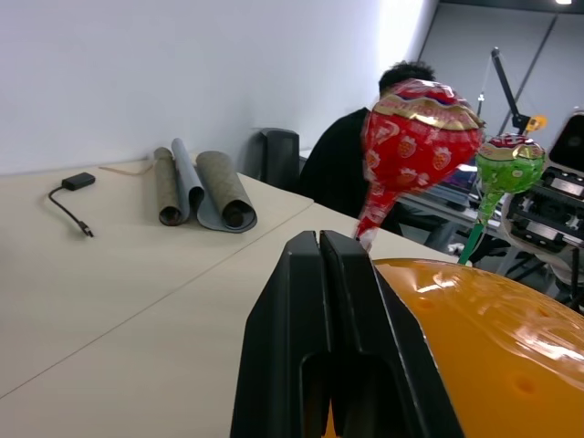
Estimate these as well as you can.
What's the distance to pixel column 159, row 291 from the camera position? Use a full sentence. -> Pixel column 159, row 291 has a depth from the camera of 16.2 inches.
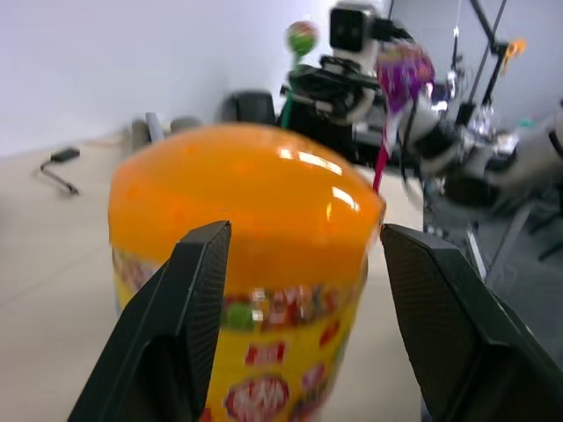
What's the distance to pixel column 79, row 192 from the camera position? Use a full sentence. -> Pixel column 79, row 192 has a depth from the camera of 20.9 inches.
